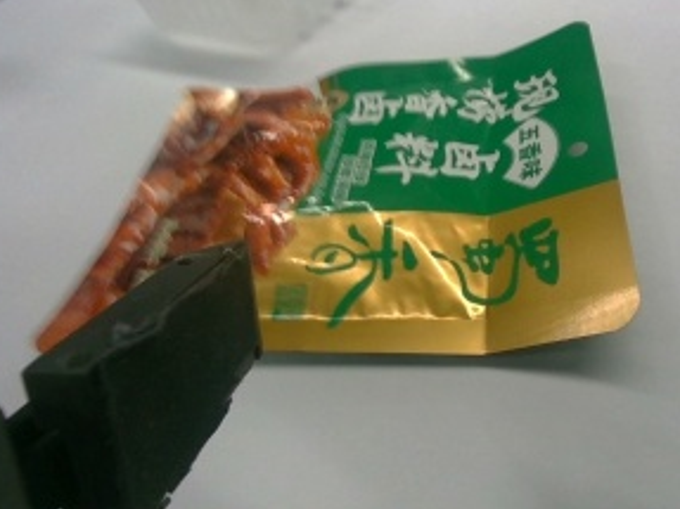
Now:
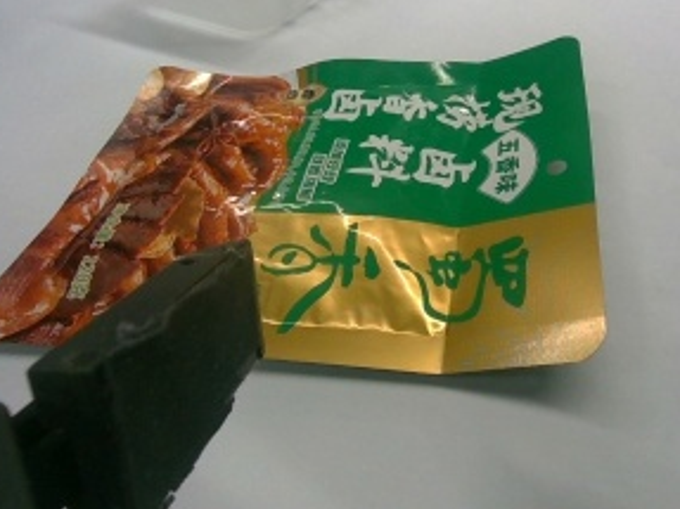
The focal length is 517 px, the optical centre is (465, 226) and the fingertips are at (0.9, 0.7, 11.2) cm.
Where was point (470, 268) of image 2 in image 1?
[503, 253]
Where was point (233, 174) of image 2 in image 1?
[269, 182]
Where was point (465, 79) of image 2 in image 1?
[481, 72]
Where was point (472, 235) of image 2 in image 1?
[502, 221]
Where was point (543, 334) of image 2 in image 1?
[580, 308]
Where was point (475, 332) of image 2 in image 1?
[513, 312]
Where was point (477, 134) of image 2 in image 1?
[497, 124]
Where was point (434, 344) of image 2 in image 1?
[476, 327]
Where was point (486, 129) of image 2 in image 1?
[506, 119]
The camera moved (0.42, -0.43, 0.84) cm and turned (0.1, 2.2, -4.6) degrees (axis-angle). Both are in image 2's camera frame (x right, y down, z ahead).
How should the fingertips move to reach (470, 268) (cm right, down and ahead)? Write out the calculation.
Match in image 1: (503, 253)
Lens distortion: small, but the parallax is too slight for a reliable depth
Estimated depth ≈ 18.9 cm
Right of the camera = (x - centre x) · depth / focal length = (470 - 465) · 18.9 / 517 = 0.2 cm
Down from the camera = (y - centre y) · depth / focal length = (268 - 226) · 18.9 / 517 = 1.5 cm
Offset = (right, down, depth) - fingertips = (0.2, 1.5, 18.9) - (0.9, 0.7, 11.2) = (-0.7, 0.8, 7.7) cm
Would closing now pinch that exact spot? no
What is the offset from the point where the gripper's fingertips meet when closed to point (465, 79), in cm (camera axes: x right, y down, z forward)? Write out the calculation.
Match in image 1: (481, 72)
Lens distortion: small
Corrected for the turn = (481, 72) rotated by (-0.1, -2.2, 4.6) degrees = (473, 74)
Shift in x = 473 - 465 = 8 px, too small to triangulate
Estimated depth ≈ 25.8 cm
Right of the camera = (x - centre x) · depth / focal length = (465 - 465) · 25.8 / 517 = 0.0 cm
Down from the camera = (y - centre y) · depth / focal length = (79 - 226) · 25.8 / 517 = -7.3 cm
Offset = (right, down, depth) - fingertips = (0.0, -7.3, 25.8) - (0.9, 0.7, 11.2) = (-0.9, -8.0, 14.6) cm
Would closing now pinch that exact spot? no
